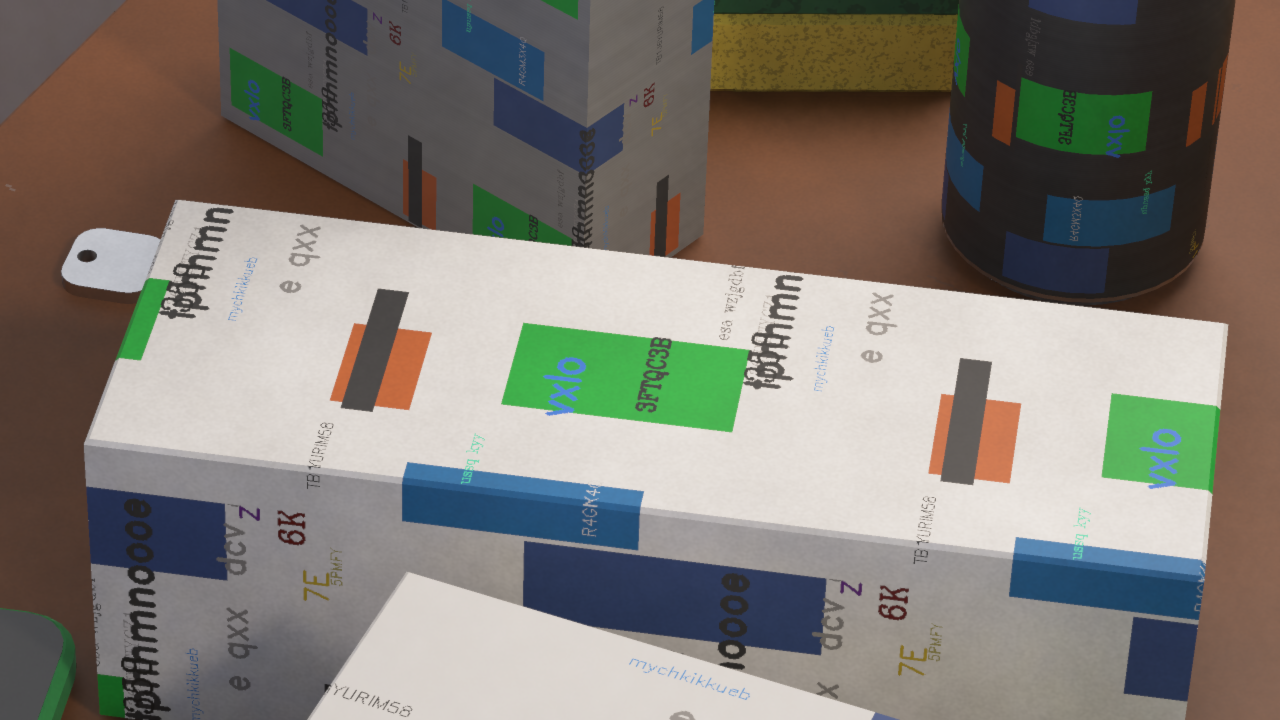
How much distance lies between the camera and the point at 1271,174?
98.8cm

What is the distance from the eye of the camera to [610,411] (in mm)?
823

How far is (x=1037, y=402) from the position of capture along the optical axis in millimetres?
829

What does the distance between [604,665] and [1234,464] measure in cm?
18.4

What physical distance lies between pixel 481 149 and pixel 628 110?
34 millimetres

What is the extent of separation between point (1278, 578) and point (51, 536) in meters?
0.228

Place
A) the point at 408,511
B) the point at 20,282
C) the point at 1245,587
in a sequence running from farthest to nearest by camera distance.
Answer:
the point at 20,282, the point at 1245,587, the point at 408,511

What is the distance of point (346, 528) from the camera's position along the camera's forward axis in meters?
0.817

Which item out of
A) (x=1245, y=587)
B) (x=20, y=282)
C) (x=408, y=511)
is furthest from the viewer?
(x=20, y=282)

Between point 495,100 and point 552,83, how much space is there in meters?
0.018

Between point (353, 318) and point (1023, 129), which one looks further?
point (1023, 129)

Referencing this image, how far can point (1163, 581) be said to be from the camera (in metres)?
0.796

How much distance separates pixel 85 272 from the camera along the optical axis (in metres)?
0.947

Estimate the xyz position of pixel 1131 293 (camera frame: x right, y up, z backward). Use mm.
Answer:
(97, 13, -948)

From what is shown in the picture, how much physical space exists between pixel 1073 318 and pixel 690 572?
0.288 ft

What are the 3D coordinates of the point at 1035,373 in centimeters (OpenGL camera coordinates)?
(6.9, -0.2, -83.5)

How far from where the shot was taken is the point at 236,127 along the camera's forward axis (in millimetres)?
990

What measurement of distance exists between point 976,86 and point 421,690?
0.214m

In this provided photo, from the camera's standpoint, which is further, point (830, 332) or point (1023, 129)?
point (1023, 129)

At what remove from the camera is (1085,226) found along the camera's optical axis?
935 millimetres

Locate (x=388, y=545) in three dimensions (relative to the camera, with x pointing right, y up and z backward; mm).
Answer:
(-43, -32, -818)

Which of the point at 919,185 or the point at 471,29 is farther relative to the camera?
the point at 919,185

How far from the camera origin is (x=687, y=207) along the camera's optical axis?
0.956m
